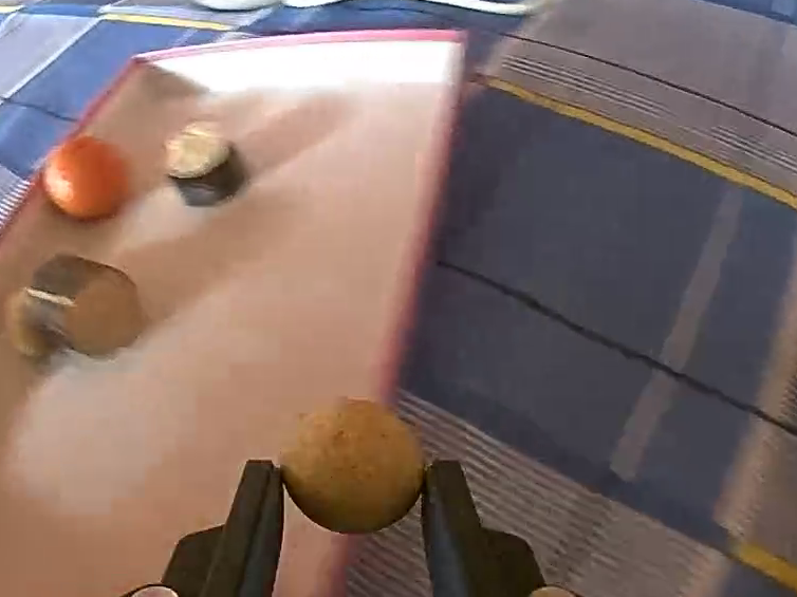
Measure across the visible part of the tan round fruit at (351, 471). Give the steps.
Actual size ≈ 2.5 cm
Edges: (324, 527), (384, 407)
Size in the image = sqrt((384 - 324)^2 + (527 - 407)^2) = 134 px
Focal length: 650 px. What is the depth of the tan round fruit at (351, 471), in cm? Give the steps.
Depth = focal length * actual size / size in the image = 650 * 2.5 / 134 = 12.1 cm
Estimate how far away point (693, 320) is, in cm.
20.8
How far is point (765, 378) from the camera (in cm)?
18.9
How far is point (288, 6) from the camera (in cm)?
39.4
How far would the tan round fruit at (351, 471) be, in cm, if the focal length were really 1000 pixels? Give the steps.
Depth = focal length * actual size / size in the image = 1000 * 2.5 / 134 = 18.7 cm
